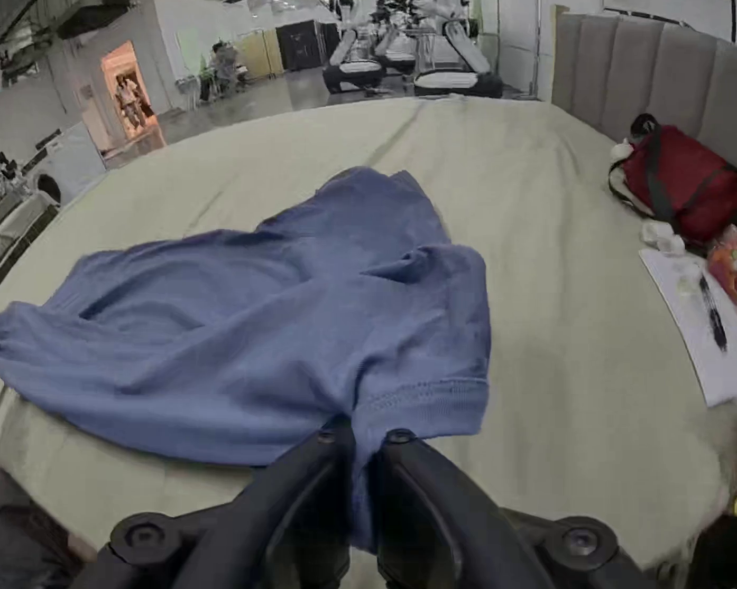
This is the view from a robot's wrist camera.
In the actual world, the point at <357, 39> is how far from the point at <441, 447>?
Close to 402.1 cm.
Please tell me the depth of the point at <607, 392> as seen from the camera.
About 18.0 cm.
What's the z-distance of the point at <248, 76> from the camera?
The camera is 575.0 cm from the point at <248, 76>.
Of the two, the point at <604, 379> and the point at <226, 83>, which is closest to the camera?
The point at <604, 379> is the nearer one.
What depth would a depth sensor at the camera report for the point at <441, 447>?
Roughly 18.1 cm.
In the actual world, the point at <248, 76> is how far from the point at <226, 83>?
Estimated: 139.8 cm.
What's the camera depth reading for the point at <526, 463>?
Somewhere near 16.3 cm.
